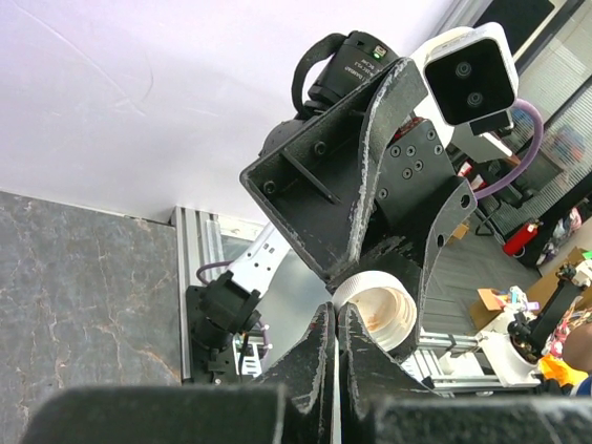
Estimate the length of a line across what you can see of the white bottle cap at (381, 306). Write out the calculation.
Real span ≈ 3.0 cm
Edge pixels: (348, 278), (410, 331)
Apparent span = √((410 − 348)² + (331 − 278)²) = 82 px
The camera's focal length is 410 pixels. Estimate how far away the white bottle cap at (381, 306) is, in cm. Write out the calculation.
Distance from the camera = focal length × real span ÷ apparent span = 410 × 3.0 ÷ 82 = 15.0 cm
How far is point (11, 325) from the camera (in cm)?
52.9
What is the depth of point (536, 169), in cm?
395.2
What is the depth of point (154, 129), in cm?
70.4
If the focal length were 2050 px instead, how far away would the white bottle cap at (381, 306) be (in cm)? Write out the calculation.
Distance from the camera = focal length × real span ÷ apparent span = 2050 × 3.0 ÷ 82 = 75.0 cm
